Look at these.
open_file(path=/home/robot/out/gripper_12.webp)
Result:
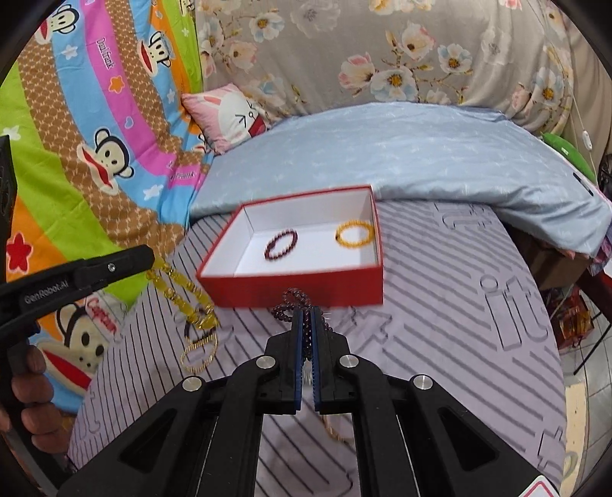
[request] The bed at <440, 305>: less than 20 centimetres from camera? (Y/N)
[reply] N
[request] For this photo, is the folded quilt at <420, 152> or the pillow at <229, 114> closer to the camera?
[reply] the folded quilt
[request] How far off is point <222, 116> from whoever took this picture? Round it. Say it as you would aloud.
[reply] eighty-four centimetres
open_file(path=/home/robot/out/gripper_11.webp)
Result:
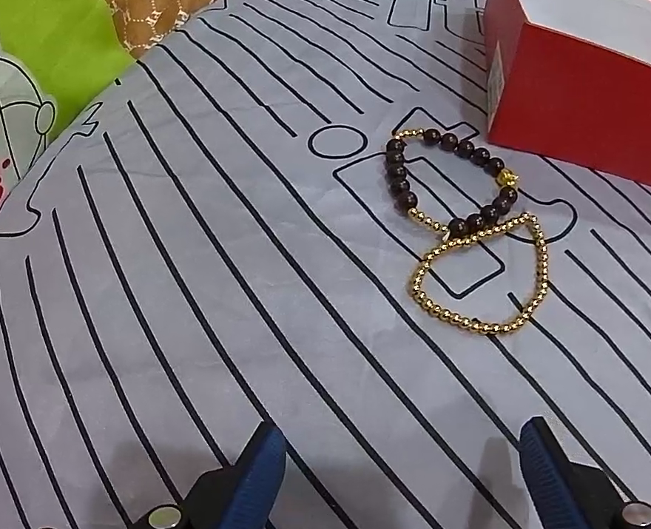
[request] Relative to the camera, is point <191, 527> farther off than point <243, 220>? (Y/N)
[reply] N
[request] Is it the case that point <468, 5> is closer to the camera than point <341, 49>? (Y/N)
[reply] N
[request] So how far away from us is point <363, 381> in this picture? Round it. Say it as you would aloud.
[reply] fourteen centimetres
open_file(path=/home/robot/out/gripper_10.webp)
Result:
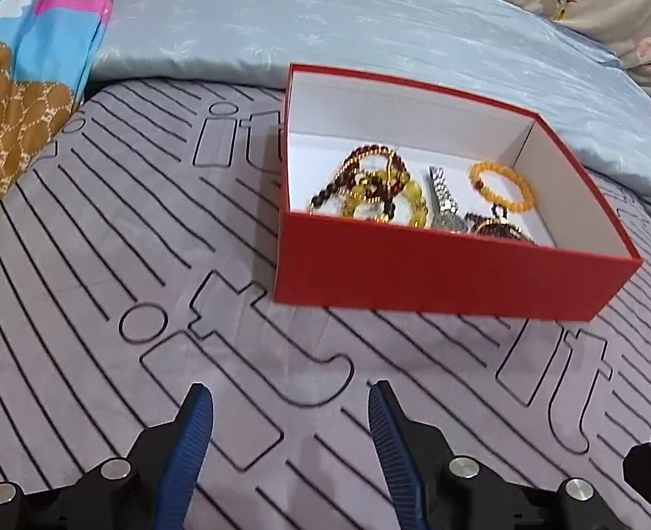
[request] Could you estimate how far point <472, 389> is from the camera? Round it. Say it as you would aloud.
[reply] twenty centimetres
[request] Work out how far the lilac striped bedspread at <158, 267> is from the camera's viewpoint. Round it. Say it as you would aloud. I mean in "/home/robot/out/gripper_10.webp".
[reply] twenty-two centimetres
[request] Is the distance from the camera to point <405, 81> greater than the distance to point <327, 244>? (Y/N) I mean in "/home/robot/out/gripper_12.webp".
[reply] Y
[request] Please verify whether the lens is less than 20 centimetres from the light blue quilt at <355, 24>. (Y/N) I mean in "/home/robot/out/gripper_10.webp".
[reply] N
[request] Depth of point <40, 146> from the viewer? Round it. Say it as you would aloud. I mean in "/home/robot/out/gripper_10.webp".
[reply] thirty centimetres
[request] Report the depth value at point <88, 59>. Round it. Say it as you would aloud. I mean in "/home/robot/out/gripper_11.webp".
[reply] twenty-five centimetres
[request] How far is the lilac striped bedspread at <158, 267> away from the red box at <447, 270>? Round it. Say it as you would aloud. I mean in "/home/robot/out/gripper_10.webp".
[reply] sixteen centimetres
